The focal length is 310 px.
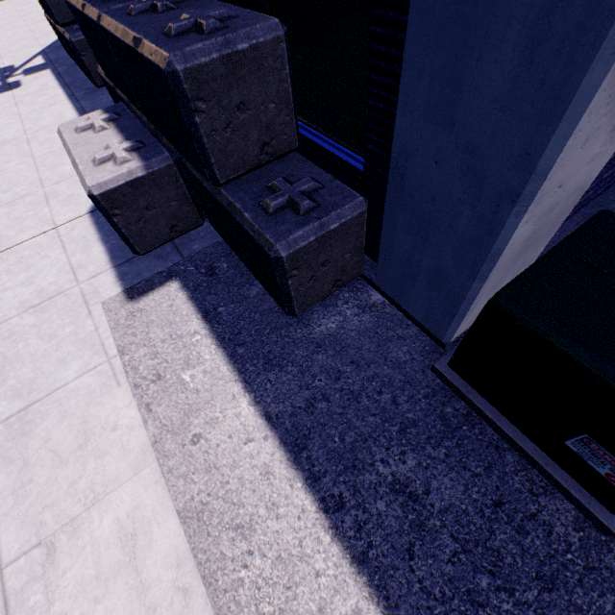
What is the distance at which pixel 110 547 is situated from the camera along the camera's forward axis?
2385 mm

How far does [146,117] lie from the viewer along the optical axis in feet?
12.1

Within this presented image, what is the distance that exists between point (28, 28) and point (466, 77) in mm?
18649

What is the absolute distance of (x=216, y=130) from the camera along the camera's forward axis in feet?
8.05

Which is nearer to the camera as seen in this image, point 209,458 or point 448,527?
point 448,527

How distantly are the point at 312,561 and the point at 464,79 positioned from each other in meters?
3.04

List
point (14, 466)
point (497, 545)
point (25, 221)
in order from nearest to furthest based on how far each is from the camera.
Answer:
point (497, 545)
point (14, 466)
point (25, 221)

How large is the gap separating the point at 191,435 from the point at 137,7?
387cm

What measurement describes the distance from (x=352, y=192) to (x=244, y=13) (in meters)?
1.61

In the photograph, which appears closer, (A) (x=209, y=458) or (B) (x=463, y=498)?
(B) (x=463, y=498)

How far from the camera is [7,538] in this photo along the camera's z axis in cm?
254

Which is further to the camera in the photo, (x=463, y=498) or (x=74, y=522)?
(x=74, y=522)

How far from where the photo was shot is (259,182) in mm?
2844

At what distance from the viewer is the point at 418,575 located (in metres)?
2.04

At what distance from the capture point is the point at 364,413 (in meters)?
2.66

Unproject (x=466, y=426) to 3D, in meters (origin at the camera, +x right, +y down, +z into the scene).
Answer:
(1.31, 0.97, 2.52)

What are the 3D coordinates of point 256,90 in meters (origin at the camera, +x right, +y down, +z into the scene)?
(-0.41, -1.72, 2.44)

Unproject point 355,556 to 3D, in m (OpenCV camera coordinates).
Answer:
(0.33, 1.72, 2.13)

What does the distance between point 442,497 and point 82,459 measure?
10.1 feet

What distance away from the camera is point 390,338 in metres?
3.04

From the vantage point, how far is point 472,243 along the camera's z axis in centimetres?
199

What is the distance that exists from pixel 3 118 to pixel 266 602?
34.0 ft

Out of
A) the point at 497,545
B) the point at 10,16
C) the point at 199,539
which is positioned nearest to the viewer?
the point at 497,545
